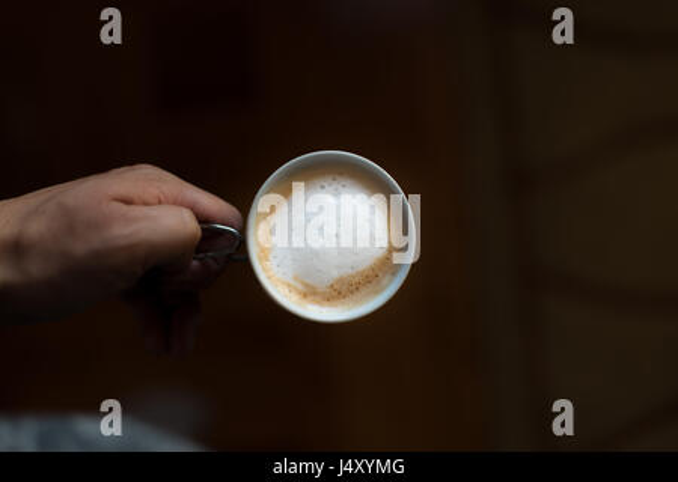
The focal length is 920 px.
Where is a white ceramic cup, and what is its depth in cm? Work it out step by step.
Location: (317, 163)
Endpoints: (323, 151), (330, 321)
Size in the image = √((330 − 323)² + (321 − 151)²) = 170 px
Real size ≈ 8.5 cm
Distance from the camera = focal length × real size / size in the image = 920 × 8.5 / 170 = 46.0 cm
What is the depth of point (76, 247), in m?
0.43
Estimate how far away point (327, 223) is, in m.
0.46
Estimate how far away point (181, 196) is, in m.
0.46
